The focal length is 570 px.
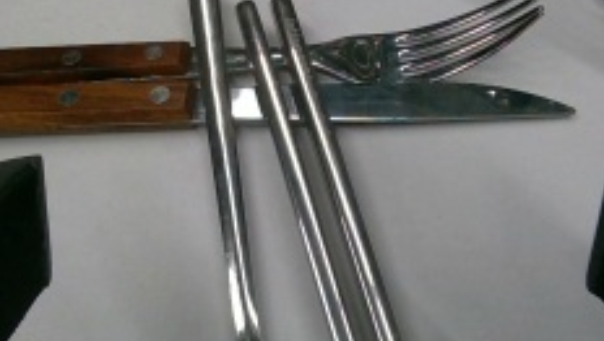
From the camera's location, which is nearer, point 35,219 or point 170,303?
point 35,219

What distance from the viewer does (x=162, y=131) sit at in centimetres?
16.3

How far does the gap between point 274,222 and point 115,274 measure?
1.64 inches

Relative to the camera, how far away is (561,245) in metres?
0.14

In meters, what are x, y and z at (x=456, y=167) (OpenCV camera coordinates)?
(0.041, -0.001, 0.155)

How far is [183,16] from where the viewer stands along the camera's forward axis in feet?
0.63

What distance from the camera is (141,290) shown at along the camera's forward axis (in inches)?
5.35

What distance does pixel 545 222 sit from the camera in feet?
0.48

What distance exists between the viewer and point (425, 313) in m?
0.13

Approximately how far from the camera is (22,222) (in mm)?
73

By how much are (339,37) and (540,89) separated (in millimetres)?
62

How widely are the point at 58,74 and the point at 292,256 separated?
3.56 inches

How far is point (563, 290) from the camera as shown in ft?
0.44

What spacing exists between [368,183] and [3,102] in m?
0.11

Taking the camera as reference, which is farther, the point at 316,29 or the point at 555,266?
the point at 316,29

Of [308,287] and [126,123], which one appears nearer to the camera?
[308,287]

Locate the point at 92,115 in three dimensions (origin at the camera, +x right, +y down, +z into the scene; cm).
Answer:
(-6.0, -1.6, 15.6)

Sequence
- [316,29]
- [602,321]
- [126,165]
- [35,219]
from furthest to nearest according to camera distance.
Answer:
[316,29]
[126,165]
[602,321]
[35,219]

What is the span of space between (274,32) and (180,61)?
0.120 feet

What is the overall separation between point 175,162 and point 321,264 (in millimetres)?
51

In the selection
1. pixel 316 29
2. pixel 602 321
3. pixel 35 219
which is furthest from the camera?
pixel 316 29

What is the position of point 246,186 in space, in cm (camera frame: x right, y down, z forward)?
(-1.5, 0.4, 15.3)

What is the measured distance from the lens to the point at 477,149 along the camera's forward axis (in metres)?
0.16
